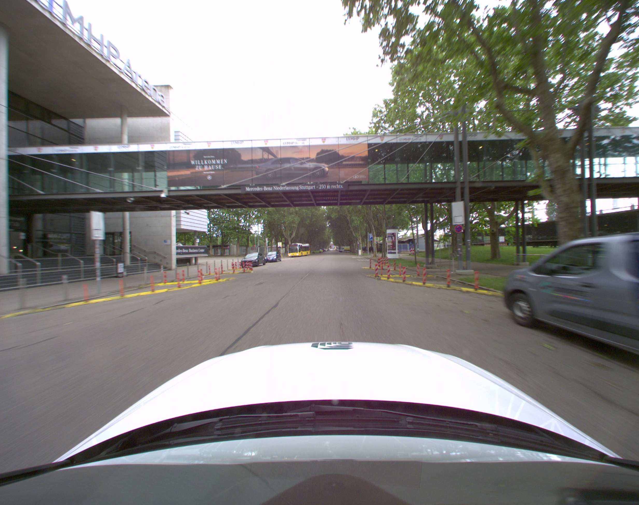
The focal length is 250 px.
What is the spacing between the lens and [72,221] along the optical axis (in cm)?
2441

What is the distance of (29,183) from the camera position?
15.7m

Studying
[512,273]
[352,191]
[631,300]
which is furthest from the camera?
[352,191]

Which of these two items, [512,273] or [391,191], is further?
[391,191]

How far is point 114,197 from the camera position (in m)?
15.0

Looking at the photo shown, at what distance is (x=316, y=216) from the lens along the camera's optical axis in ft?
228

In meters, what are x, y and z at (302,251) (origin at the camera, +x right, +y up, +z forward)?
(-3.82, 0.22, 60.18)

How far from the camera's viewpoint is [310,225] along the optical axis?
77.3m

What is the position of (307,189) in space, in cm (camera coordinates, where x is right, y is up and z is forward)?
(-63, 347, 1402)

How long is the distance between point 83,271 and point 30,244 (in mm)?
8102

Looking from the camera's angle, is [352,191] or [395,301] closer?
[395,301]

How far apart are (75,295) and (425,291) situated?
1469 centimetres

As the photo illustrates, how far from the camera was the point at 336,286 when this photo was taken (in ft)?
33.9

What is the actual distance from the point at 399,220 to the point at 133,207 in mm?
53901

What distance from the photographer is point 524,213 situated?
59.3 feet

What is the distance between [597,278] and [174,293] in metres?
12.2

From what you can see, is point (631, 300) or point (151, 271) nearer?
point (631, 300)

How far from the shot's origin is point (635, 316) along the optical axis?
3055 millimetres

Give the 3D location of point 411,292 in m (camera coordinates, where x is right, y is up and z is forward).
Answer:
(3.25, -1.37, 8.75)

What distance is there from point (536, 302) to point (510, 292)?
70cm

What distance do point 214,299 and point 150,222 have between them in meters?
20.9

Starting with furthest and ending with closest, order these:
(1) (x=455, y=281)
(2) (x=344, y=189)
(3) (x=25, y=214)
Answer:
1. (3) (x=25, y=214)
2. (2) (x=344, y=189)
3. (1) (x=455, y=281)

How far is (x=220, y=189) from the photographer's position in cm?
1439
